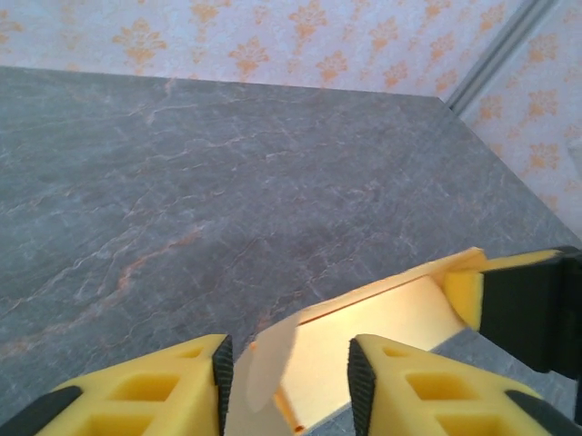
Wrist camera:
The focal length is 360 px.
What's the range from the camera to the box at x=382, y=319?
189 millimeters.
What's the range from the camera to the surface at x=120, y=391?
67 millimeters.
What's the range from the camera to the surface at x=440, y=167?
553 millimeters.
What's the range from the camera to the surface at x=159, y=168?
355 millimeters.
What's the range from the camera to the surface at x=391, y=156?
522 millimeters.
